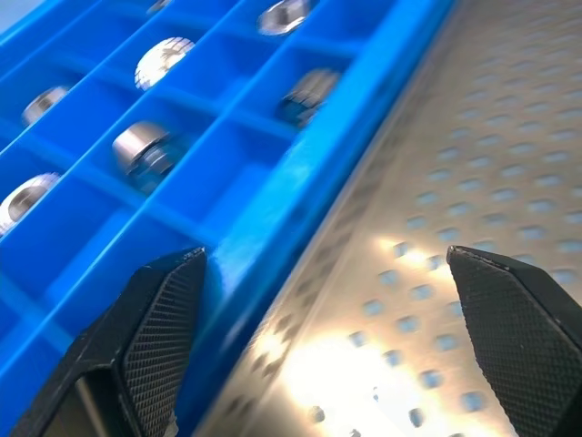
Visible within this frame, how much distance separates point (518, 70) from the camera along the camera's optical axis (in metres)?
0.218

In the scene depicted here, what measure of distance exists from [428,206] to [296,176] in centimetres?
9.0

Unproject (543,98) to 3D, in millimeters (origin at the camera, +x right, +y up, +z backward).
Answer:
(146, 68, -204)

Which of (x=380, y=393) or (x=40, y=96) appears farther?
(x=40, y=96)

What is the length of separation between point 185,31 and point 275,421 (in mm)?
225

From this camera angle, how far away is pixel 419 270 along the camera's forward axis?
165 mm

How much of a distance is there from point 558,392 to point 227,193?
0.504 ft

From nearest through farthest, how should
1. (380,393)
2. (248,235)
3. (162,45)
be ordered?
(248,235) < (380,393) < (162,45)

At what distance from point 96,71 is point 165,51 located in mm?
41

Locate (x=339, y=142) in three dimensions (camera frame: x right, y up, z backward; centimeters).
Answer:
(1.9, 2.7, -13.0)

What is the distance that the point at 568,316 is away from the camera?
2.51 inches

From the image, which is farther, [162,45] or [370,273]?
[162,45]

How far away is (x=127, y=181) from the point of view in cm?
18.0

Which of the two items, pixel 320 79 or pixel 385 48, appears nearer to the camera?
pixel 385 48

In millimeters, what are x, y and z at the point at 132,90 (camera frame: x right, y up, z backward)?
(-89, 73, -207)

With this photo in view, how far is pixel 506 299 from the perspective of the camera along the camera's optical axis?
0.251ft

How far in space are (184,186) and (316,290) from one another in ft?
0.247

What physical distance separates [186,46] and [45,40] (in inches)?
3.75

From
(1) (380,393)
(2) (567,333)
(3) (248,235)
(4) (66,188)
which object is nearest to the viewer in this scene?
(2) (567,333)

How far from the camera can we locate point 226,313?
0.329 ft

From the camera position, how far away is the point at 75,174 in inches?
6.61

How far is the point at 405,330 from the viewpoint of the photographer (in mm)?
153

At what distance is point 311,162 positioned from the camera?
0.410 ft
